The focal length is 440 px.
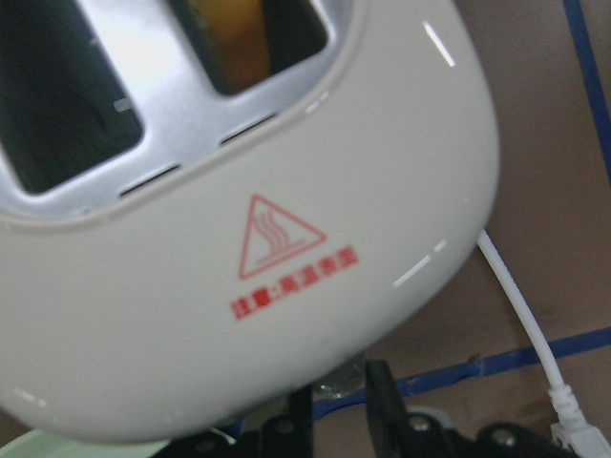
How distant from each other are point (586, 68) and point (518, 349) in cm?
17.0

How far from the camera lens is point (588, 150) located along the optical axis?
25.8 cm

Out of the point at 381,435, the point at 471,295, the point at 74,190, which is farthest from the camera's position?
the point at 471,295

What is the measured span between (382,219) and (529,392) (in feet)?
0.701

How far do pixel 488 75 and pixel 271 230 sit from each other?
8.73 inches

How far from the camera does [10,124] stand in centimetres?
8.9

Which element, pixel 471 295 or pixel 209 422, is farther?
pixel 471 295

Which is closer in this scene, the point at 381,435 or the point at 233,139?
the point at 233,139

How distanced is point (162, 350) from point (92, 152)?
2.26 inches

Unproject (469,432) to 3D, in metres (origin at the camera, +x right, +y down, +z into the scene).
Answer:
(0.089, 0.113, 0.245)

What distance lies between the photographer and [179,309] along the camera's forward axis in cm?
8.5

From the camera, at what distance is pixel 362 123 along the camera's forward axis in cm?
8.9

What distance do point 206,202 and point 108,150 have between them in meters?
0.046

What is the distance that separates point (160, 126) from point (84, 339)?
0.142ft

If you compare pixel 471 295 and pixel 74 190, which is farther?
pixel 471 295

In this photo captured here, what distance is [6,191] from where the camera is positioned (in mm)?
83

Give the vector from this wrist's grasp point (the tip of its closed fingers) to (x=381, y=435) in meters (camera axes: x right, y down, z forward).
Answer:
(0.009, 0.002, -0.033)

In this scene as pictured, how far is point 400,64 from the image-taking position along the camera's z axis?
0.090 meters

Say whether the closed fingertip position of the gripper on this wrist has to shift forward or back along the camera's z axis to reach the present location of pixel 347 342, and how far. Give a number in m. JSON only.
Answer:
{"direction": "back", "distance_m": 0.068}

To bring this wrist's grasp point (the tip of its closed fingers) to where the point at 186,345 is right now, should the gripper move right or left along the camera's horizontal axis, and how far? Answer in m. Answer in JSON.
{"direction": "left", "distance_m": 0.035}

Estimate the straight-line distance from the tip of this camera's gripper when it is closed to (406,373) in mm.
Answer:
97

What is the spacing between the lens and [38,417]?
3.38 inches

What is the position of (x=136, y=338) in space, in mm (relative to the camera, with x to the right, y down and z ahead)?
(-33, 21, 85)

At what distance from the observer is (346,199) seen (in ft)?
0.291

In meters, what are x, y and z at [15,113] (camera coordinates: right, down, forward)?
(-0.061, -0.024, 0.092)

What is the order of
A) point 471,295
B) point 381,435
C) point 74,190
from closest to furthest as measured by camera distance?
point 74,190 → point 381,435 → point 471,295

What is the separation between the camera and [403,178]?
0.297ft
